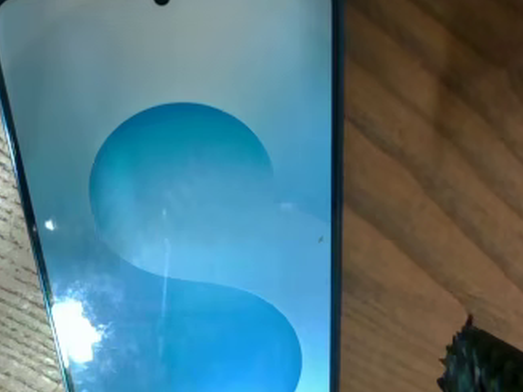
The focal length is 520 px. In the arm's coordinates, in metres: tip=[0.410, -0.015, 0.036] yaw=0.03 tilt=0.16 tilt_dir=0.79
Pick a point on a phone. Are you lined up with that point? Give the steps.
Phone: pixel (173, 186)
Spot straight below the gripper: (179, 253)
Offset right in the picture ≈ 0.000 m
Offset up in the picture ≈ 0.018 m
Picture right, in the arm's axes = (cos(yaw), sin(yaw)) = (cos(0.03), sin(0.03)) = (1.000, 0.030)
Picture up, in the arm's axes = (-sin(yaw), cos(yaw)) = (-0.030, 1.000)
Move = offset right · picture right + offset up · picture up = 0.000 · (1.000, 0.030) + 0.018 · (-0.030, 1.000) = (-0.001, 0.018) m
Target = tip + move = (0.410, -0.015) + (-0.001, 0.018) = (0.409, 0.003) m
Length of the move = √((-0.001)² + 0.018²) = 0.018 m
Lined up (within 0.02 m)? 0.018 < 0.02, so yes
